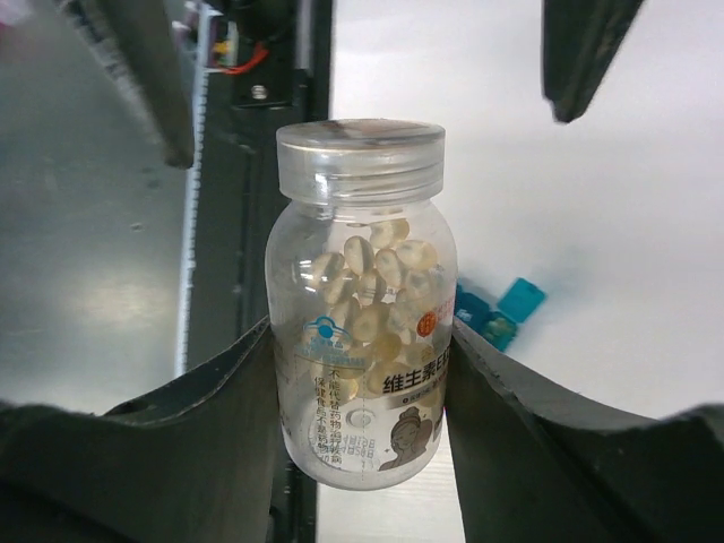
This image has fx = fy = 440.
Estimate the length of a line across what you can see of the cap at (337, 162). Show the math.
Real span: about 3.7 cm
Endpoints: (278, 162), (442, 162)
Span in pixels = 442 - 278 = 164 px
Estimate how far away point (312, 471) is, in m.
0.124
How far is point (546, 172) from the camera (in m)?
0.420
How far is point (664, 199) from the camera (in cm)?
39.8
